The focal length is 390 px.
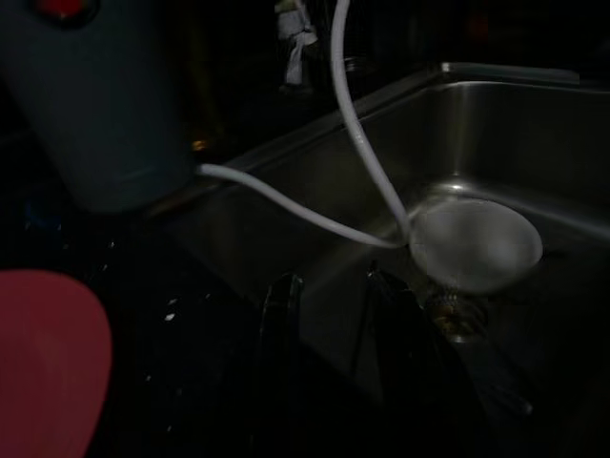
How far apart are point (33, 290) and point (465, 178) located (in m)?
0.565

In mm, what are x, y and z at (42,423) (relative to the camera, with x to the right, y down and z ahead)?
(-114, 83, 165)

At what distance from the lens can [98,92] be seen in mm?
265

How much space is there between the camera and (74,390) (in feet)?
0.561

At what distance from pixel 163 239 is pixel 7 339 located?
10.7cm

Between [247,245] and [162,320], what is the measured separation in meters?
0.206

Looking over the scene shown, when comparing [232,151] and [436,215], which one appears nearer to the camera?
[232,151]

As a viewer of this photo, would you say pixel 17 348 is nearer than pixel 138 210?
Yes

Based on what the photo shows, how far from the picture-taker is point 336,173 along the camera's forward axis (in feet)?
1.565

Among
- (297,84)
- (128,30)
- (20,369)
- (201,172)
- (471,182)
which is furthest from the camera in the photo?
(471,182)

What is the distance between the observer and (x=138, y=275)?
0.245 m

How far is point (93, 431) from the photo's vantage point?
0.498 ft

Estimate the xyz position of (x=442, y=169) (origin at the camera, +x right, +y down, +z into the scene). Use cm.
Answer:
(20.8, -9.2, 59.7)

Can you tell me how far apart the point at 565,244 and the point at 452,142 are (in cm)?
20.6

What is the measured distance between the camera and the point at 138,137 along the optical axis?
0.298 m

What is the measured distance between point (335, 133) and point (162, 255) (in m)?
0.272

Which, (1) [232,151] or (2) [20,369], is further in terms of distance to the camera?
(1) [232,151]

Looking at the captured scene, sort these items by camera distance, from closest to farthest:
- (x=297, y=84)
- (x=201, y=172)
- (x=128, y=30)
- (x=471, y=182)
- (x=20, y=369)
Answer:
(x=20, y=369)
(x=128, y=30)
(x=201, y=172)
(x=297, y=84)
(x=471, y=182)

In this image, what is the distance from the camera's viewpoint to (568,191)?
532 mm

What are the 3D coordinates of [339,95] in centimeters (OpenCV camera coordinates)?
(2.6, -10.8, 31.6)

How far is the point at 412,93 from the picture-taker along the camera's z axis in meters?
0.524

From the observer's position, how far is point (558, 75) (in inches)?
19.60

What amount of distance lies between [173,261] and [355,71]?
39.7 centimetres
